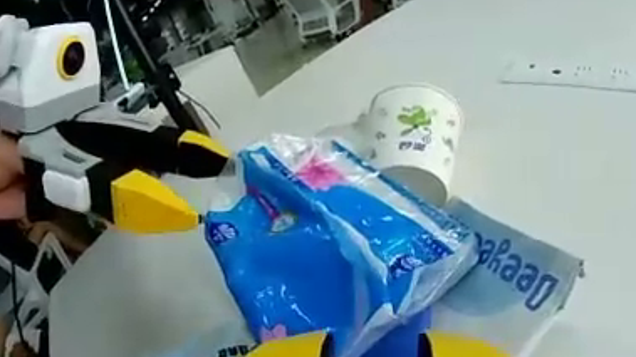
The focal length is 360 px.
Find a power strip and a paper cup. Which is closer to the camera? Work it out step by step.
Power strip: at (578, 76), depth ~ 30.4 cm
Paper cup: at (413, 123), depth ~ 22.9 cm
Compare the depths: 22.9 < 30.4
Closer: paper cup
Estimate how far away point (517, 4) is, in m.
0.564
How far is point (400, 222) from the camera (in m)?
0.166
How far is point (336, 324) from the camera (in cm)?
13.6
